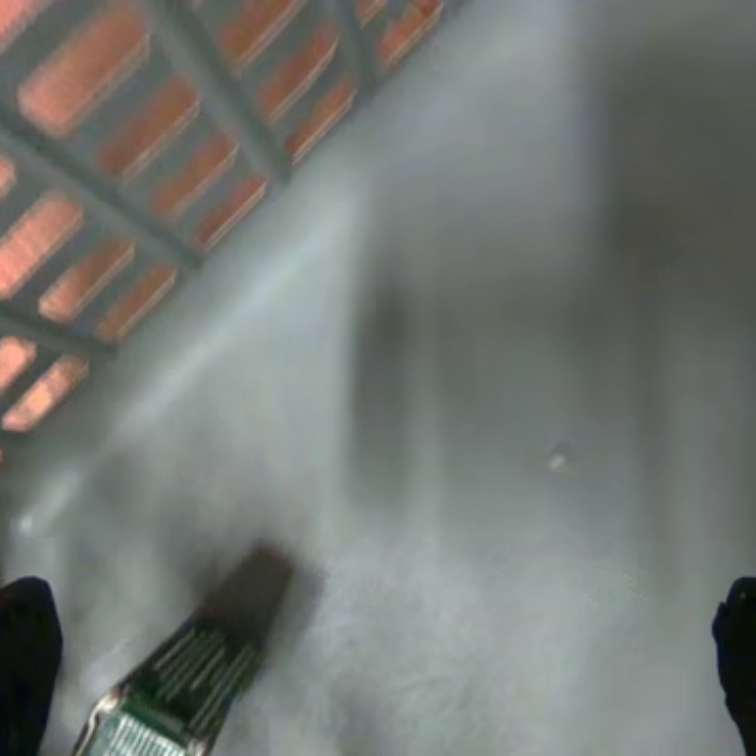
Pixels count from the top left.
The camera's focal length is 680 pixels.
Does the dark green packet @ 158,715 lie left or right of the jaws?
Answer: left
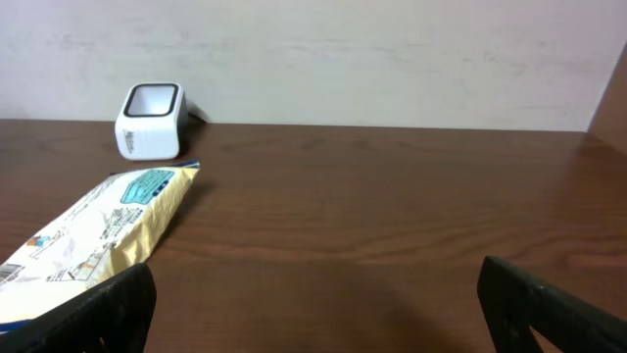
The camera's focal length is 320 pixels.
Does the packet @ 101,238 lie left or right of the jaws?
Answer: left
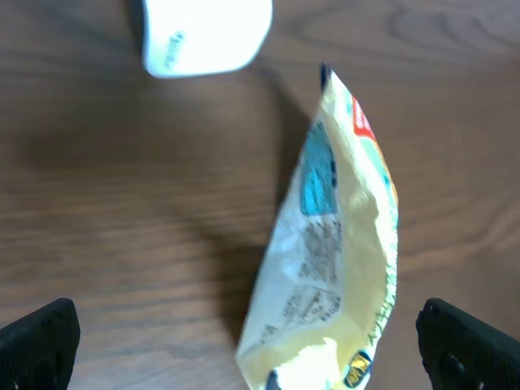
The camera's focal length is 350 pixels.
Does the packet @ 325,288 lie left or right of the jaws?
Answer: right
